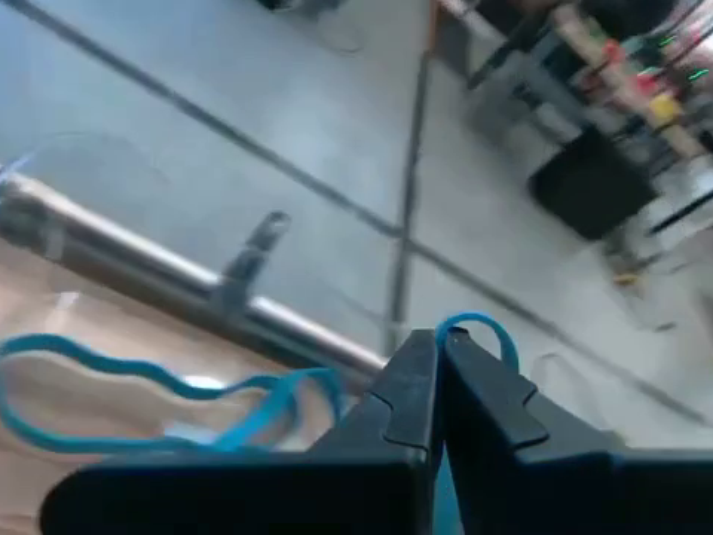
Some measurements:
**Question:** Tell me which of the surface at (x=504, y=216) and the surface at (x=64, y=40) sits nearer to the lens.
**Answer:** The surface at (x=64, y=40)

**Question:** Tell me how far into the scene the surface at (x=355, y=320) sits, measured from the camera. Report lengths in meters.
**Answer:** Roughly 1.62 m

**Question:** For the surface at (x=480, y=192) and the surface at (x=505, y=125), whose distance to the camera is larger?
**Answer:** The surface at (x=505, y=125)

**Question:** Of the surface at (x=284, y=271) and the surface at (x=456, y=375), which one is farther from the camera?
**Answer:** The surface at (x=284, y=271)

